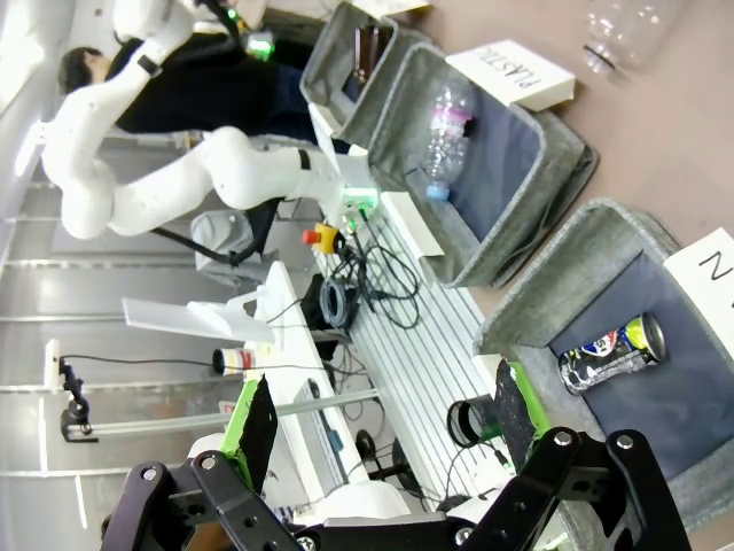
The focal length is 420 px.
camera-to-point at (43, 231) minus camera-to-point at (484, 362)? around 2424 mm
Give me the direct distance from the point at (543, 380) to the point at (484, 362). around 81 mm
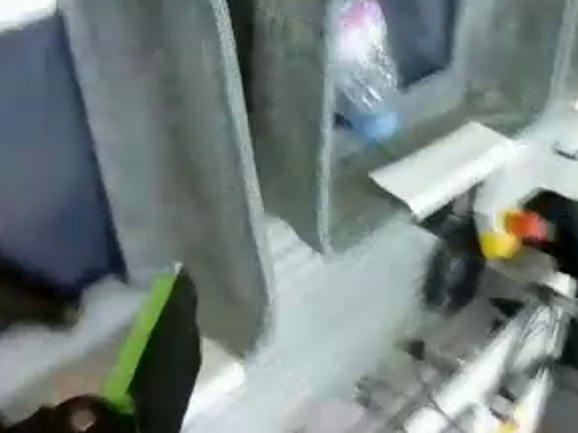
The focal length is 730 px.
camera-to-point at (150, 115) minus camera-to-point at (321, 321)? around -560 mm
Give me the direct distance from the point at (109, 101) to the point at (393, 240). around 655 mm
